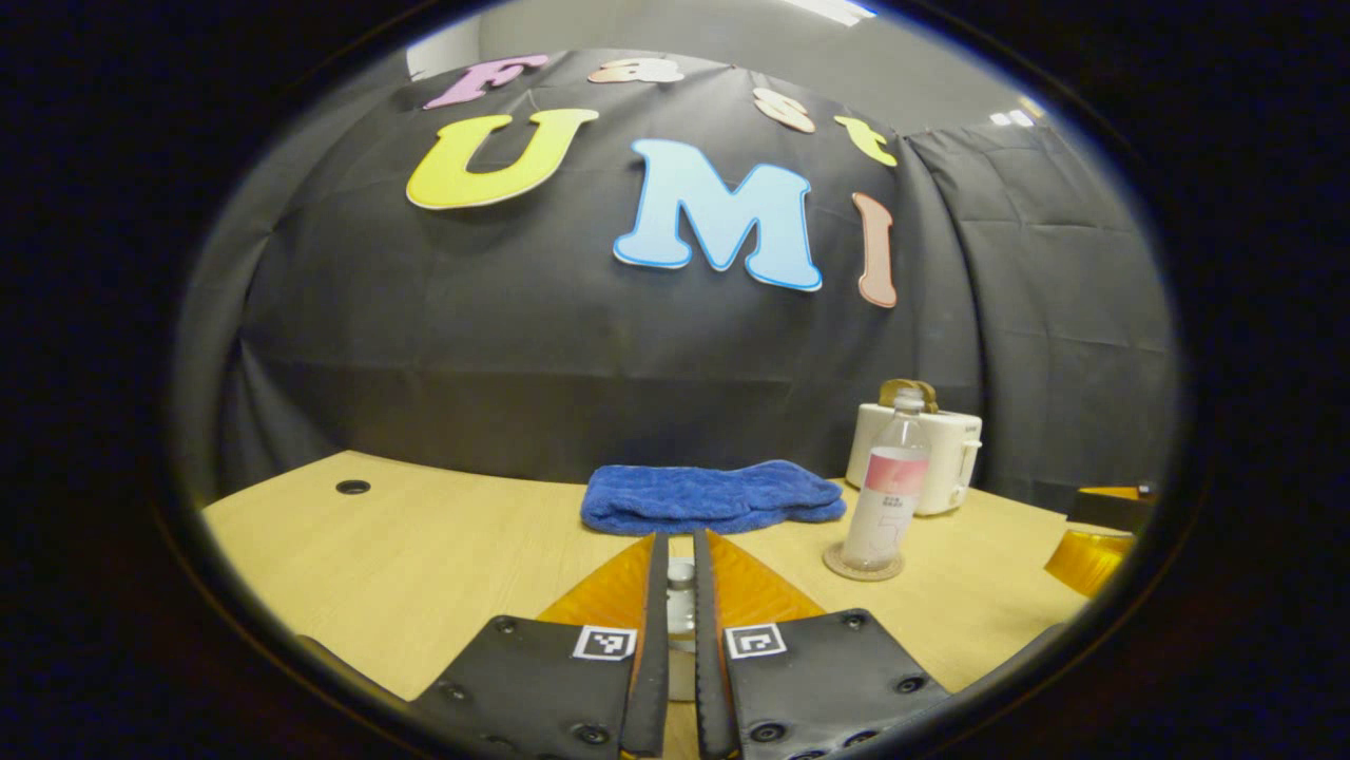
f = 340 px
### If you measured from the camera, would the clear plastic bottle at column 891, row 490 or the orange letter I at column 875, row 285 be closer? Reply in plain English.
The clear plastic bottle, it seems.

